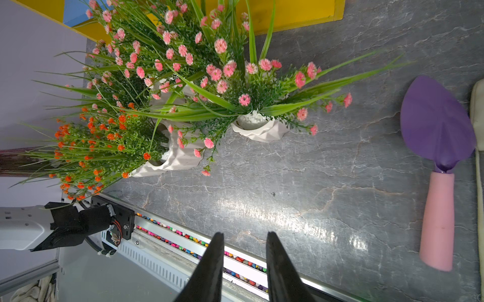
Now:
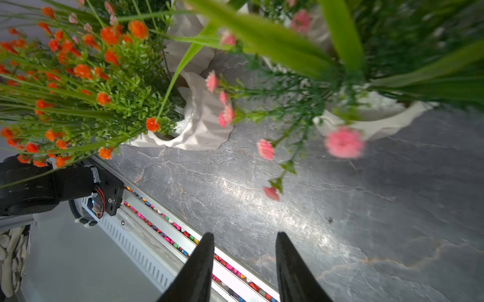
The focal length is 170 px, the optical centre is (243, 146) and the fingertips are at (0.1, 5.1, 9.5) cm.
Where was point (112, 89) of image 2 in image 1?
[124, 141]
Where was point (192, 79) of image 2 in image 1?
[170, 124]
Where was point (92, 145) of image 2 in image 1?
[115, 176]
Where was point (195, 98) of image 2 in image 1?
[172, 135]
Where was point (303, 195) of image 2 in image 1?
[255, 182]
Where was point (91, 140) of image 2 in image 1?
[114, 172]
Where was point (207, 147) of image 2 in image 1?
[188, 165]
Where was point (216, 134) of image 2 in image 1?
[192, 155]
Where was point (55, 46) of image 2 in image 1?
[91, 126]
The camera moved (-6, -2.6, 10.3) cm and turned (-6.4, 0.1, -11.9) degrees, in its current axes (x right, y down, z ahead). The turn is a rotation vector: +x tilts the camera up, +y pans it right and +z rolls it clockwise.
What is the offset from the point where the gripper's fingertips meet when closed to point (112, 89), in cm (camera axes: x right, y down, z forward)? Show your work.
Match in image 1: (124, 141)
Lens distortion: small
With the camera's turn undone = (124, 141) rotated by (6.4, -0.1, 11.9) degrees = (127, 97)
Disparity in x = 127 − 112 = 15 px
Pixels from centre = 127 − 243 = -116 px
Depth = (focal length × move right − pixels from centre × move ahead) / disparity = (170 × (-6) − (-116) × 10.3) / 15 = (-1020 − (-1194.8)) / 15 = 174.8 / 15 = 11.7 cm
Right of the camera ≈ -9.0 cm
Down from the camera ≈ -3.7 cm
Offset = (right, down, depth) − fingertips = (-9.0, -3.7, 11.7) − (0.1, 5.1, 9.5) = (-9.1, -8.8, 2.2) cm
Would the fingertips close on that exact spot? no
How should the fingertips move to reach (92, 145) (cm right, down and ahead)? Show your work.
Match in image 1: (115, 176)
Lens distortion: small
With the camera's turn undone = (115, 176) rotated by (6.4, -0.1, 11.9) degrees = (114, 130)
Disparity in x = 114 − 92 = 22 px
Pixels from centre = 114 − 243 = -129 px
Depth = (focal length × move right − pixels from centre × move ahead) / disparity = (170 × (-6) − (-129) × 10.3) / 22 = (-1020 − (-1328.7)) / 22 = 308.7 / 22 = 14.0 cm
Right of the camera = (x − centre x) × depth / focal length = (92 − 243) × 14.0 / 170 = -12.4 cm
Down from the camera = (y − centre y) × depth / focal length = (145 − 146) × 14.0 / 170 = -0.1 cm
Offset = (right, down, depth) − fingertips = (-12.4, -0.1, 14.0) − (0.1, 5.1, 9.5) = (-12.5, -5.2, 4.5) cm
Would the fingertips close on that exact spot? no
